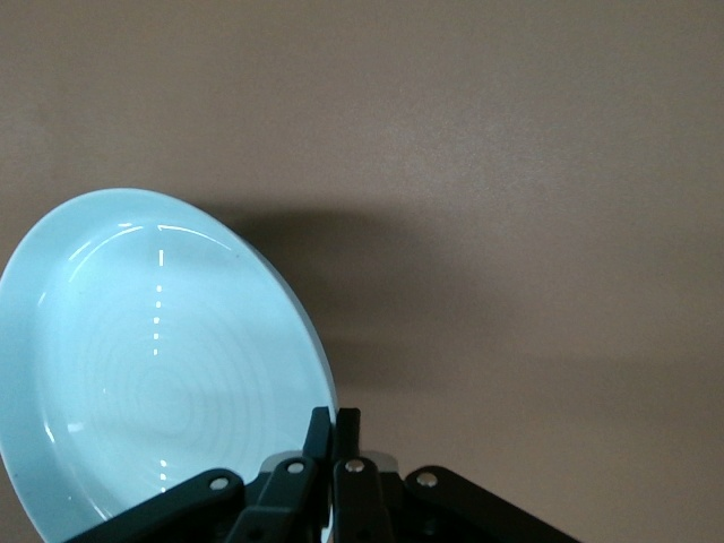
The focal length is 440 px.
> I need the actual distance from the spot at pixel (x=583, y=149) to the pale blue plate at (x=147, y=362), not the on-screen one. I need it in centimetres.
24 cm
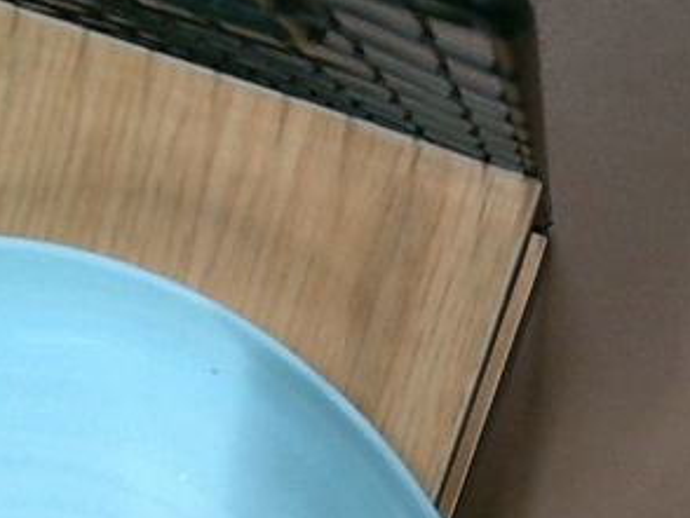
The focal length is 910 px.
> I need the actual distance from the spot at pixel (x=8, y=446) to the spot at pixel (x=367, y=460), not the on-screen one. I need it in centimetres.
7 cm
